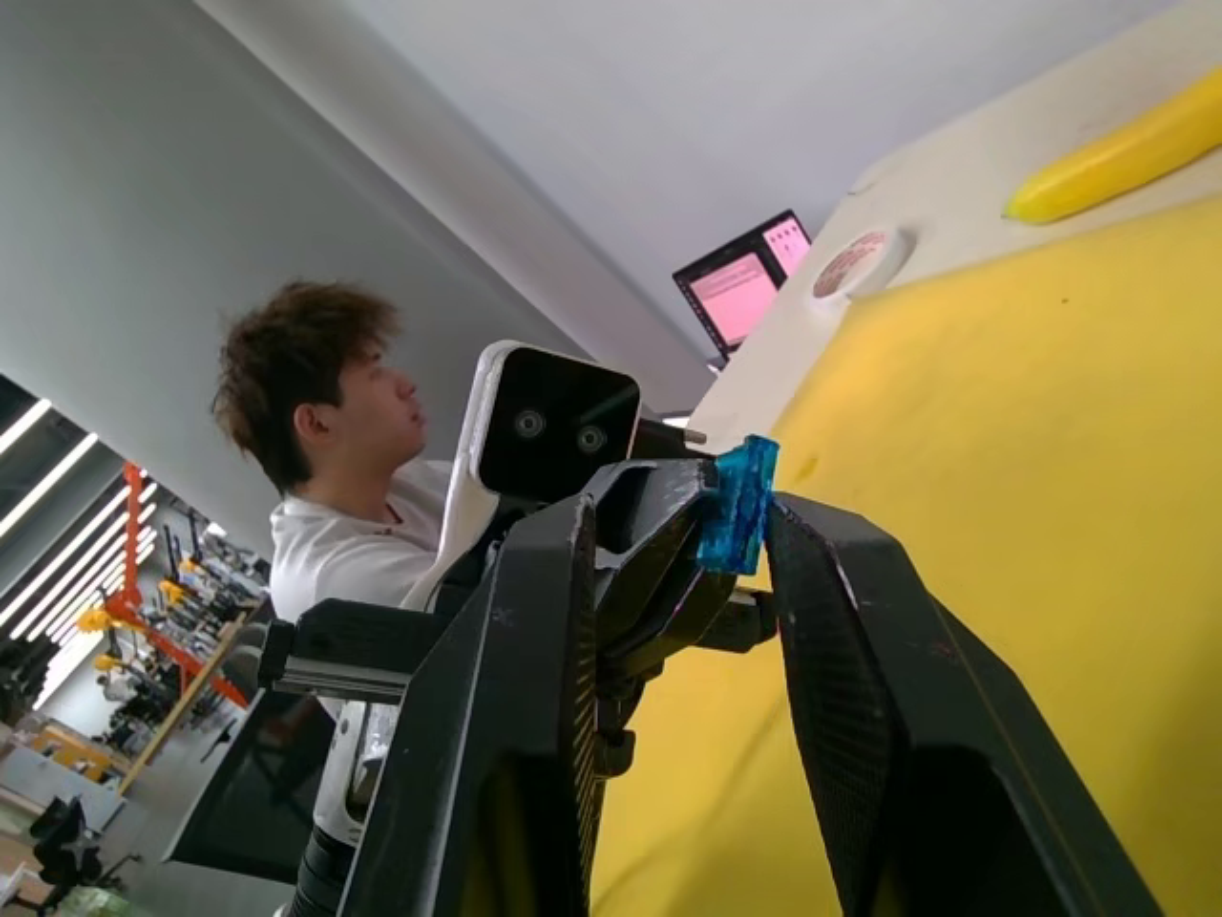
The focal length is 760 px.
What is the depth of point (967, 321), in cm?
47.5
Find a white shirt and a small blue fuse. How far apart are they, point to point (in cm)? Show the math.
White shirt: at (344, 543), depth ≈ 84.9 cm
Small blue fuse: at (736, 503), depth ≈ 10.6 cm
Gap in the image plane ≈ 33.1 cm
Depth gap = 84.9 - 10.6 = 74.3 cm
Total distance = √(gap in the image plane² + depth gap²) = √(33.1² + 74.3²) = 81.3 cm
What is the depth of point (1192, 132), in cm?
43.7
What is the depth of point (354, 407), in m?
0.879
